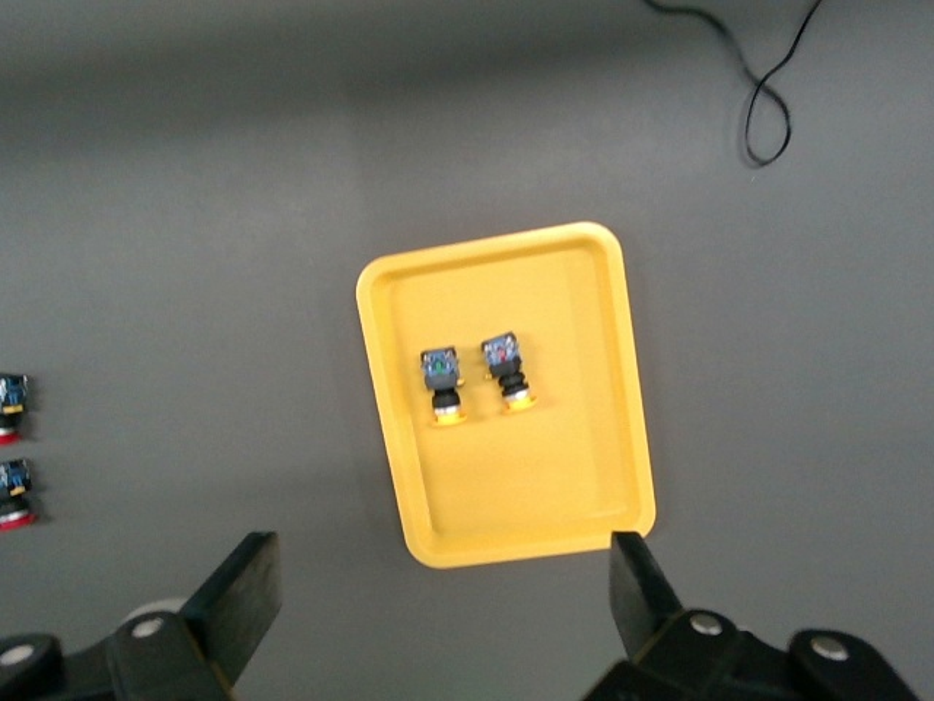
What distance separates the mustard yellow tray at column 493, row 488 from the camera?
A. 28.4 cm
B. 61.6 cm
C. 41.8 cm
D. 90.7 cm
B
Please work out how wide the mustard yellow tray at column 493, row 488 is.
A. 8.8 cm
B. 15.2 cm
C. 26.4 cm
C
